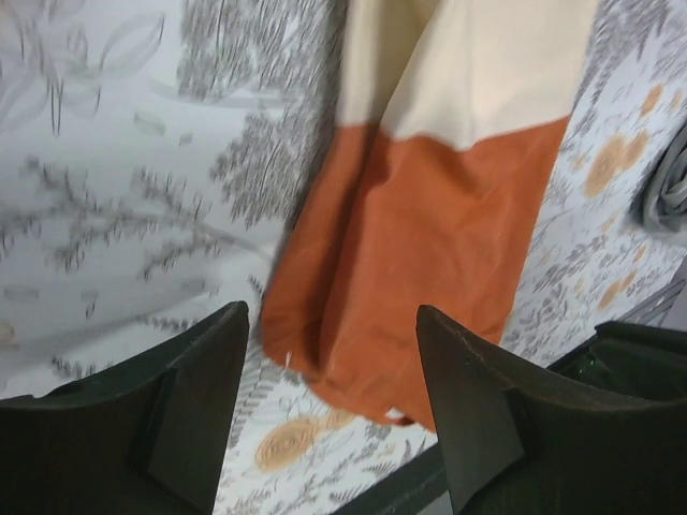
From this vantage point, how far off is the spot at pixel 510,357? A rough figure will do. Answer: approximately 94 mm
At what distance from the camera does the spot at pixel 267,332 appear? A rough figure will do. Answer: approximately 181 mm
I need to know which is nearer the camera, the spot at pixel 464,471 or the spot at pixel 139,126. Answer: the spot at pixel 464,471
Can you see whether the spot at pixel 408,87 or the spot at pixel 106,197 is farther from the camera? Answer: the spot at pixel 408,87
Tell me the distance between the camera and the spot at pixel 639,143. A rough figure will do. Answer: approximately 320 mm
